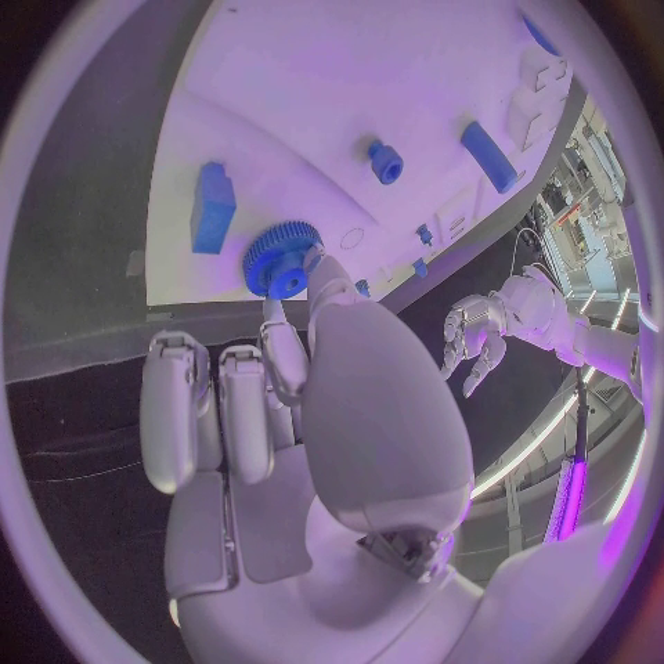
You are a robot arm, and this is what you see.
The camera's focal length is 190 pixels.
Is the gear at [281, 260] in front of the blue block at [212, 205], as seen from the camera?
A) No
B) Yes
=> A)
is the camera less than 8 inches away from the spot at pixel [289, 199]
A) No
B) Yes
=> B)
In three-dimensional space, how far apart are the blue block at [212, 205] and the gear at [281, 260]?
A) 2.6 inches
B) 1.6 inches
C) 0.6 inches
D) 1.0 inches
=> A)
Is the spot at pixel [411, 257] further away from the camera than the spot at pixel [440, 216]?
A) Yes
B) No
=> A)
